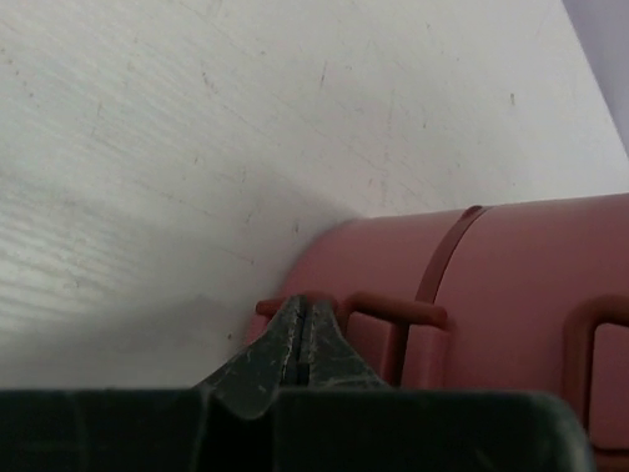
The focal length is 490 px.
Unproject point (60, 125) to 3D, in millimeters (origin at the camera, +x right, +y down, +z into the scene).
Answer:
(-70, -30, 137)

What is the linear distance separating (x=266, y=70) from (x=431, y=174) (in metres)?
0.127

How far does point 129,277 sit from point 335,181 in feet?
0.338

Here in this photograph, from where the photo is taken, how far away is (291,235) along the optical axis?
198 mm

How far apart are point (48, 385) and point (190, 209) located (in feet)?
0.219

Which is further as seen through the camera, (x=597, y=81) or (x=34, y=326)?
(x=597, y=81)

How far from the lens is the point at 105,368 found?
14.1 cm

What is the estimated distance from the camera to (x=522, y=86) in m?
0.395

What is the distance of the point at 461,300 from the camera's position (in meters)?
0.130

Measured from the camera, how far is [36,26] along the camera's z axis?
134mm

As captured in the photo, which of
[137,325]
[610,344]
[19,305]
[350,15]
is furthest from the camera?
[350,15]

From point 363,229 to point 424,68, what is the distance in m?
0.137

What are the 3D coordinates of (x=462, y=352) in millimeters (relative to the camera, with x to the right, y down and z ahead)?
(37, 29, 122)

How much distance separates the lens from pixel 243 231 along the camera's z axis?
18.1cm

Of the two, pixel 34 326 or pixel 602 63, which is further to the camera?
pixel 602 63

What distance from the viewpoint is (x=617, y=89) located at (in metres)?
0.586

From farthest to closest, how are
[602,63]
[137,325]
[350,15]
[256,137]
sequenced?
[602,63]
[350,15]
[256,137]
[137,325]

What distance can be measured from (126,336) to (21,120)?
6.5 centimetres

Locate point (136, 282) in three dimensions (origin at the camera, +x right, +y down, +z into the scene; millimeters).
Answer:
(-54, 14, 149)

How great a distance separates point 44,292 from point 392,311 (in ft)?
0.305

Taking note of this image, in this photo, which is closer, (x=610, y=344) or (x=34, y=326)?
(x=610, y=344)

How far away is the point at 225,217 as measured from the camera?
175 mm

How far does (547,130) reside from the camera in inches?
17.14
